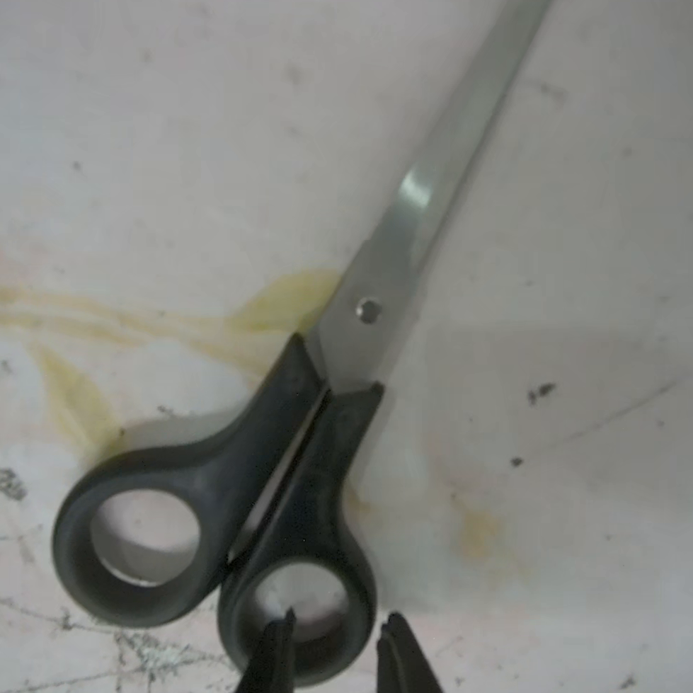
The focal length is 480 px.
[INFO] in-plane offset from the gripper's centerline to the scissors seen at column 311, row 409: Left: 0.4 centimeters, up: 4.6 centimeters
[INFO] the scissors seen at column 311, row 409 forward offset from the jaw tips along the gripper's pointing direction: 0.9 centimeters
